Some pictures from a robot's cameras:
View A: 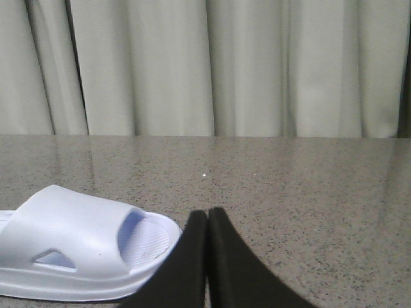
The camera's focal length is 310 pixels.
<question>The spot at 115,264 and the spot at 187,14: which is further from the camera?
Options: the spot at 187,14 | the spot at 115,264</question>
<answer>the spot at 187,14</answer>
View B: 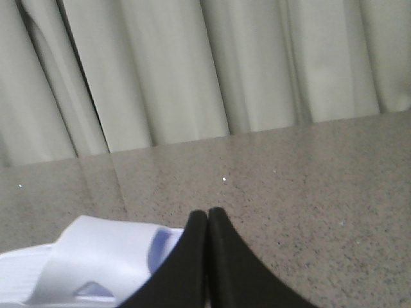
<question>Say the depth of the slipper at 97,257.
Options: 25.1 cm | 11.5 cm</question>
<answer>25.1 cm</answer>
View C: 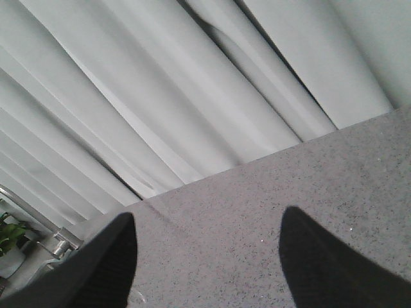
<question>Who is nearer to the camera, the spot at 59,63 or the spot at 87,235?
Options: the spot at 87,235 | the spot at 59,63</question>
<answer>the spot at 59,63</answer>
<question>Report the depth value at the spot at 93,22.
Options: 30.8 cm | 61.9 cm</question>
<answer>61.9 cm</answer>
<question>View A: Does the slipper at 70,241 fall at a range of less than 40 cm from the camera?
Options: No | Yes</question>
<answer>Yes</answer>
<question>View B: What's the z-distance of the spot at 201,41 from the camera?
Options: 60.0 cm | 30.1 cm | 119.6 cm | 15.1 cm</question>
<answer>60.0 cm</answer>
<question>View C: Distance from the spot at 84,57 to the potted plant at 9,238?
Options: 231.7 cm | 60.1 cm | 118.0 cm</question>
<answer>118.0 cm</answer>
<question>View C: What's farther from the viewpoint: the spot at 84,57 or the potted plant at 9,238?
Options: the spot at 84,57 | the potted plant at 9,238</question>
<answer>the potted plant at 9,238</answer>
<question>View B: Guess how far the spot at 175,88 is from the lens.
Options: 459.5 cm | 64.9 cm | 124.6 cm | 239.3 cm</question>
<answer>64.9 cm</answer>
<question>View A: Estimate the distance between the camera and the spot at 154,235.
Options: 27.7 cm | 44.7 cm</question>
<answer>27.7 cm</answer>
